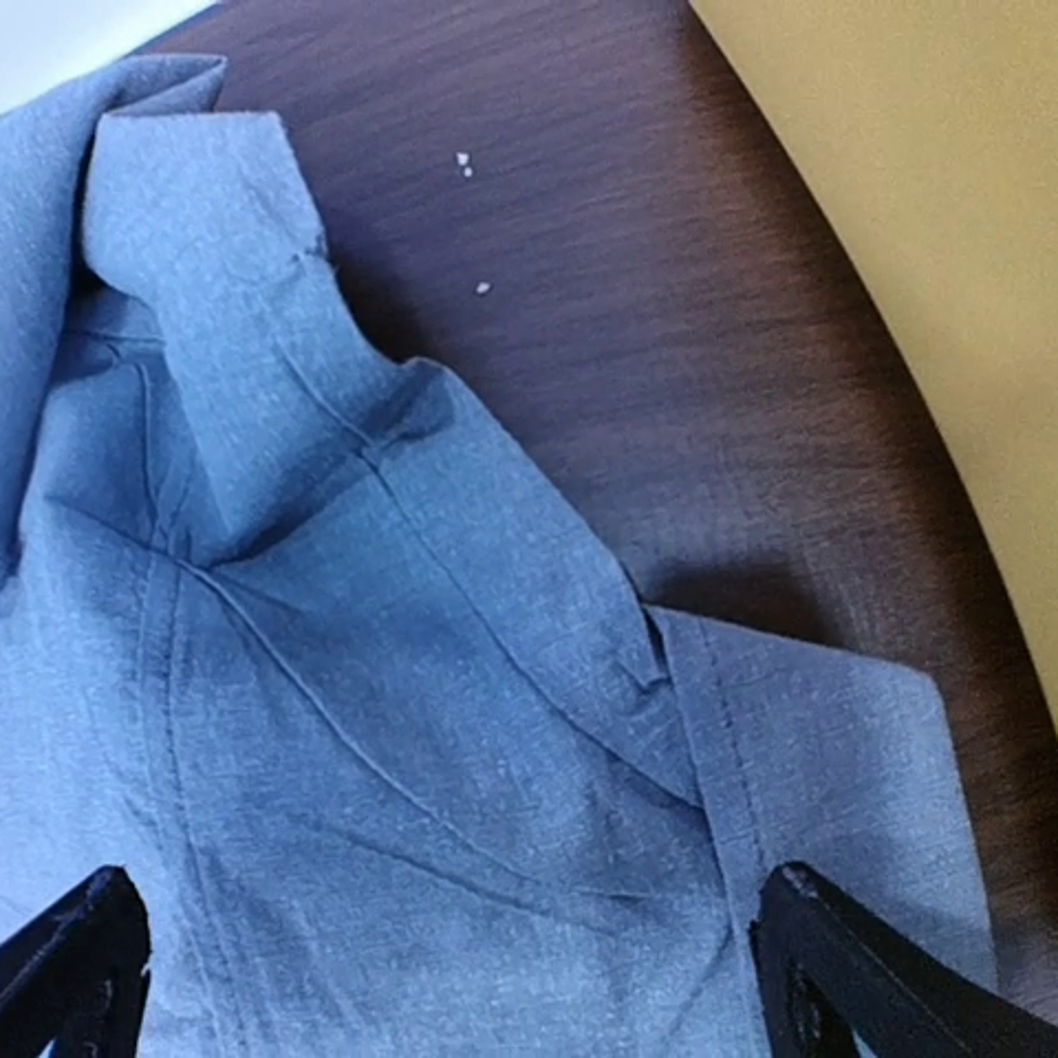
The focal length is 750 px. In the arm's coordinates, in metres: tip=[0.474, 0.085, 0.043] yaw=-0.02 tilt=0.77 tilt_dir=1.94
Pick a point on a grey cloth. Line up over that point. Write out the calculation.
Grey cloth: pixel (117, 567)
Going straight down, the gripper lands at: (505, 889)
Gap right in the image ≈ -0.081 m
Gap up in the image ≈ 0.061 m
Image right, in the arm's axes = (cos(yaw), sin(yaw)) = (cos(-0.02), sin(-0.02)) = (1.000, -0.020)
Image up, in the arm's axes = (-sin(yaw), cos(yaw)) = (0.020, 1.000)
Move = gap right × image right + gap up × image up = -0.081 × (1.000, -0.020) + 0.061 × (0.020, 1.000) = (-0.080, 0.063) m
Goal = tip + move = (0.474, 0.085) + (-0.080, 0.063) = (0.394, 0.148) m
Length of the move = √((-0.080)² + 0.063²) = 0.102 m
Lined up already (within 0.02 m)? 0.102 ≥ 0.02, so no
